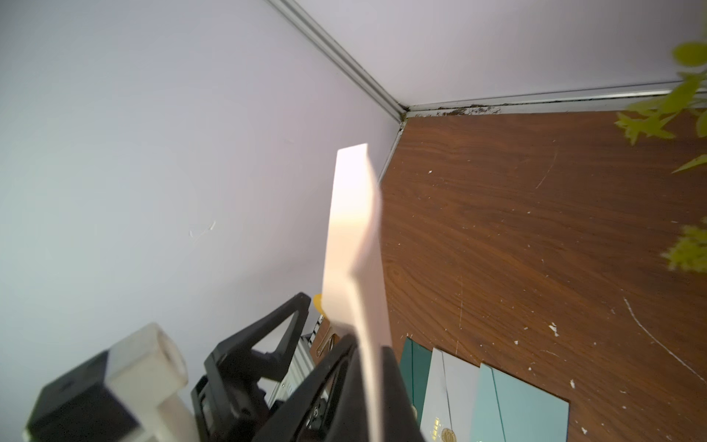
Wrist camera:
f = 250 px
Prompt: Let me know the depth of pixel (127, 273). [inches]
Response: 19.8 in

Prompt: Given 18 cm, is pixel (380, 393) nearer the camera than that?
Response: Yes

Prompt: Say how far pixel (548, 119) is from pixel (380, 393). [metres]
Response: 0.568 m

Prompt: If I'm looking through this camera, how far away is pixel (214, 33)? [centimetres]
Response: 49.8 cm

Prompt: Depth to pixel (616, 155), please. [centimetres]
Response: 36.7 cm

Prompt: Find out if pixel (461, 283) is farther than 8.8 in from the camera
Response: Yes

